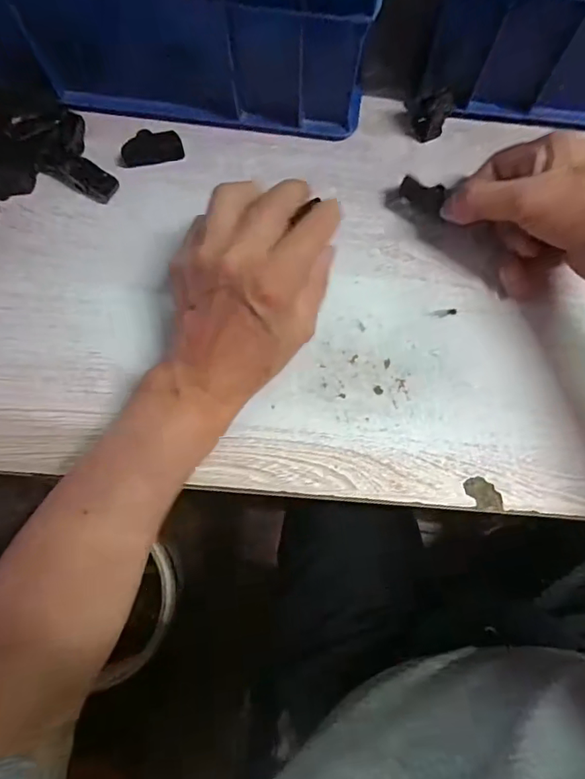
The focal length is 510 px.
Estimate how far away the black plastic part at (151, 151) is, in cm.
39.5
